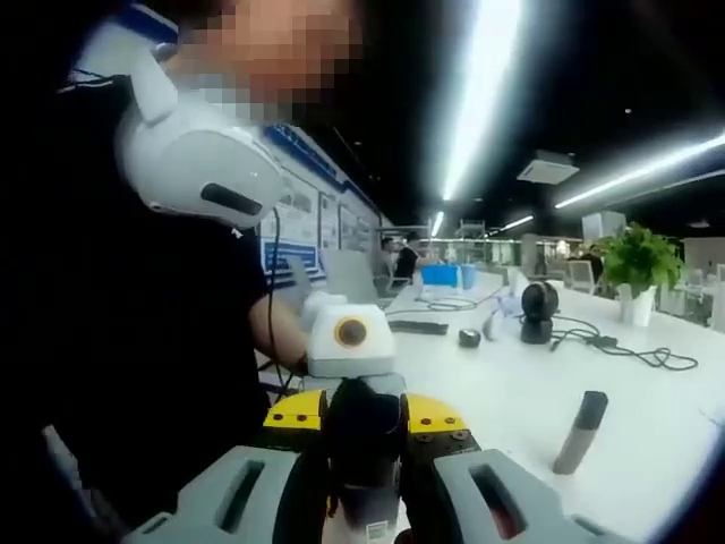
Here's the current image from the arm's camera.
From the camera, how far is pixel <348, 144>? Pixel <348, 144> sits about 3074 mm away.
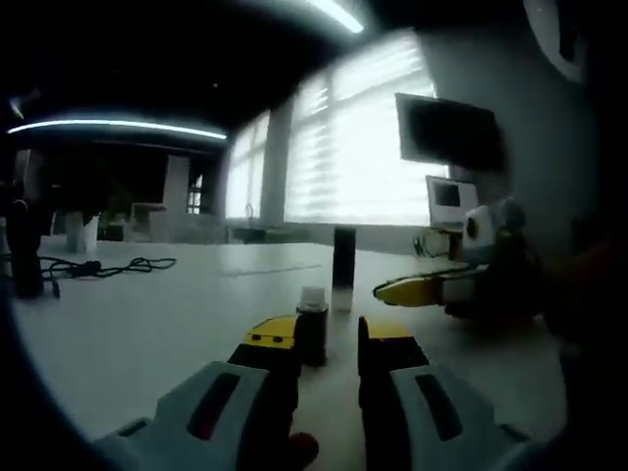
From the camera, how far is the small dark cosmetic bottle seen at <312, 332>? The small dark cosmetic bottle seen at <312, 332> sits about 149 mm away.
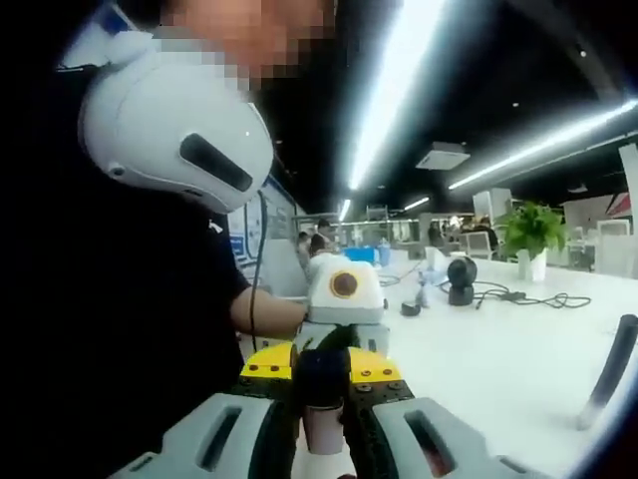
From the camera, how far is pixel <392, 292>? Pixel <392, 292> sits about 752 mm away.
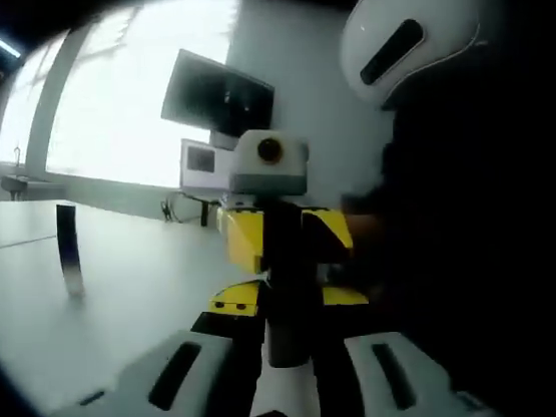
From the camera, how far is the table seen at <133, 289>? The table seen at <133, 289> sits about 247 mm away.
